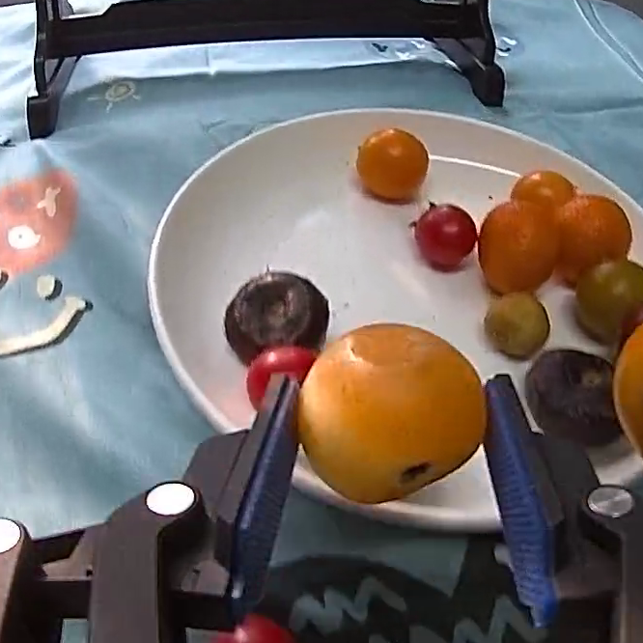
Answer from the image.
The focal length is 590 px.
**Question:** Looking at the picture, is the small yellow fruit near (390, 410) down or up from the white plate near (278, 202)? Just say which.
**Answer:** down

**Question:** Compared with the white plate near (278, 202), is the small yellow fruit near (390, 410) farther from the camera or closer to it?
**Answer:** closer

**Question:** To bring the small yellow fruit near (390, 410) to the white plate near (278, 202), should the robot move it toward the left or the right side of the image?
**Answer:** left

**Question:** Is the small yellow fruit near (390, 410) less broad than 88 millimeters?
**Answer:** yes

